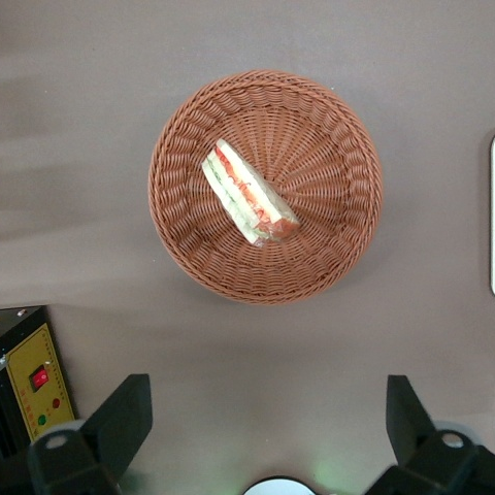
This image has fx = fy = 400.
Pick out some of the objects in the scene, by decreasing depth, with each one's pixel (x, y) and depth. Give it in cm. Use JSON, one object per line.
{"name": "brown wicker basket", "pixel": [304, 140], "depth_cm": 52.3}
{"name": "wrapped sandwich", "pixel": [261, 216], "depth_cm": 44.1}

